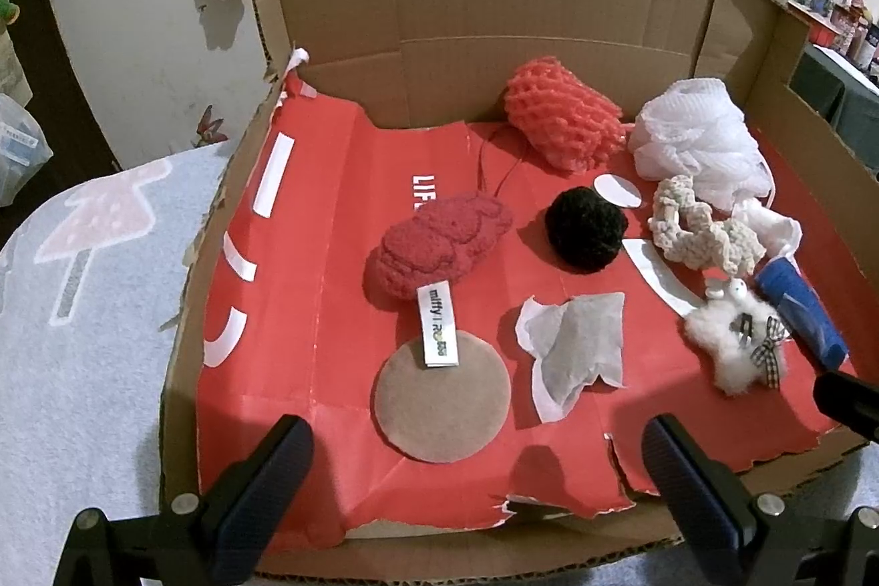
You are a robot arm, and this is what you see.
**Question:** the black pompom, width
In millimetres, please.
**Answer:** 40 mm

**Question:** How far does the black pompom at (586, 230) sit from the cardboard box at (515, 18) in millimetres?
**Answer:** 147 mm

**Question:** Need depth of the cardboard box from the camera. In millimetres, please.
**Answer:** 208 mm

